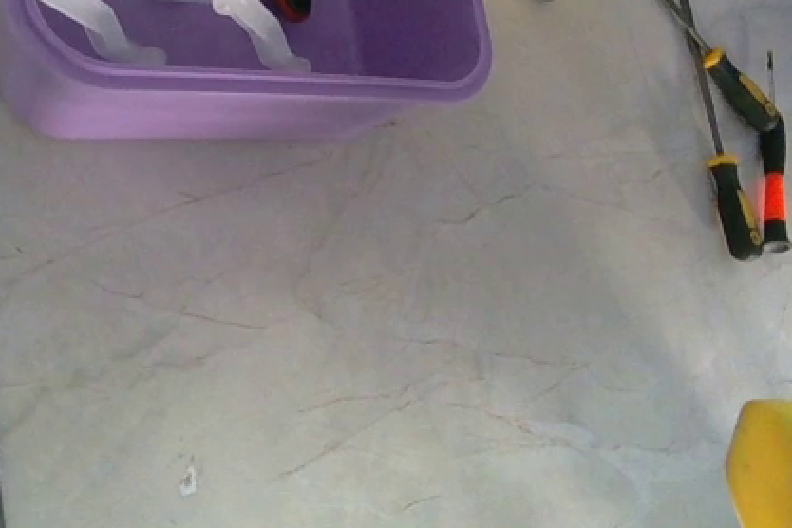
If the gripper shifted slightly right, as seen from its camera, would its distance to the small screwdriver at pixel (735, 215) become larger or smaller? Smaller
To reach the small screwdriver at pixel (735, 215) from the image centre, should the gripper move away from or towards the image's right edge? Towards
